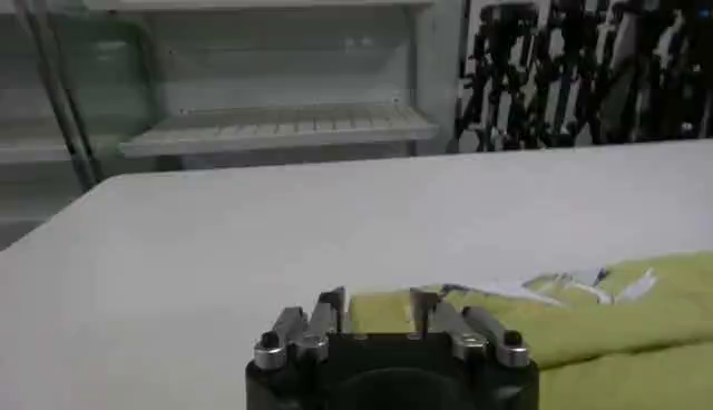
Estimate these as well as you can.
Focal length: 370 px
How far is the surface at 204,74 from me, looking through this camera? 128 cm
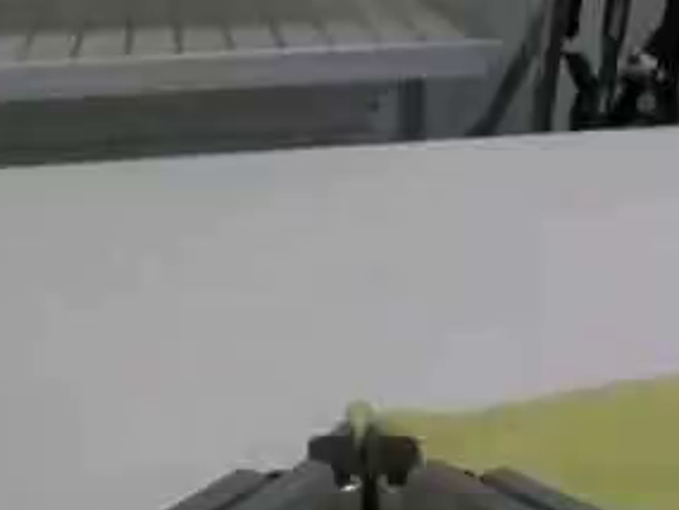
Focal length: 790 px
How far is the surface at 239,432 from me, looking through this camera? 24 cm
